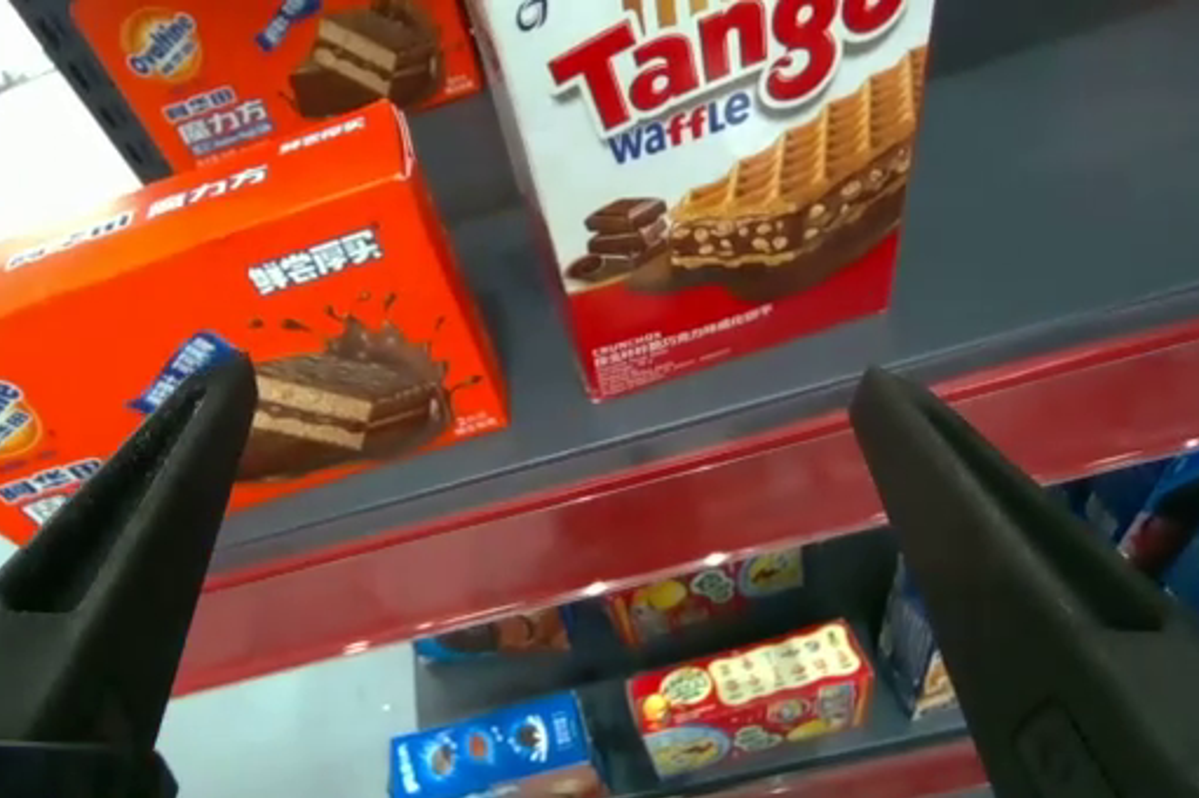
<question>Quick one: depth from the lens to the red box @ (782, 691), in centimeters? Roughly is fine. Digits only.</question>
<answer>48</answer>
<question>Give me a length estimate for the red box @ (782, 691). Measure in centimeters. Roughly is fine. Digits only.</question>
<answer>15</answer>
